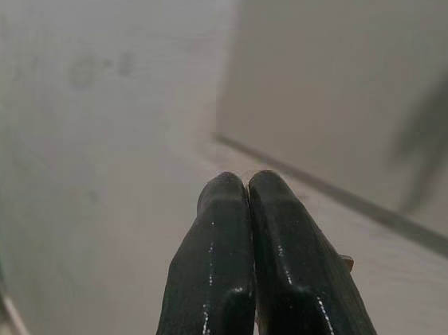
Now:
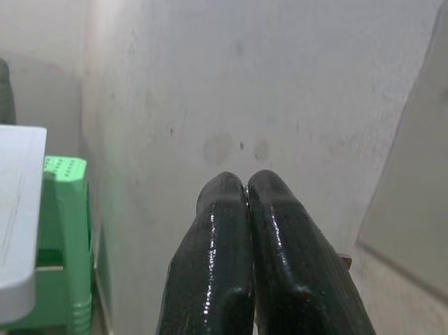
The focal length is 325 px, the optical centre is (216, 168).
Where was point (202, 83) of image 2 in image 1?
out of view
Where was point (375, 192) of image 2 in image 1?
[227, 84]
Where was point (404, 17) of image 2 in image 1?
out of view
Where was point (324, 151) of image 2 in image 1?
[183, 52]
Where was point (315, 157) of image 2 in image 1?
[175, 60]
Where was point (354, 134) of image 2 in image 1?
[206, 28]
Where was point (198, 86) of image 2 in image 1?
[55, 1]
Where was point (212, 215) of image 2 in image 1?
on the gripper
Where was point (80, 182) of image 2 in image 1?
out of view
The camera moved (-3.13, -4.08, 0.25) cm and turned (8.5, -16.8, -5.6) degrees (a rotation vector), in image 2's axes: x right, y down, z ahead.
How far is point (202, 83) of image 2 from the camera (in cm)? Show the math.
In image 1: out of view, so can't triangulate
Depth by eye ≈ 47.6 cm
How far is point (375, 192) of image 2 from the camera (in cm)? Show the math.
In image 1: (227, 84)
Lens distortion: small
Without the rotation = (227, 84) rotated by (-8.5, 16.8, 5.6) degrees = (331, 137)
Parallax in y = 137 − 192 = -55 px
Pixels from centre = 137 − 168 = -31 px
Depth = (focal length × move down − pixels from centre × move ahead) / parallax = (325 × (-4.08) − (-31) × 0.25) / (-55) = (-1326 − (-7.75)) / (-55) = -1318.25 / (-55) = 24.0 cm
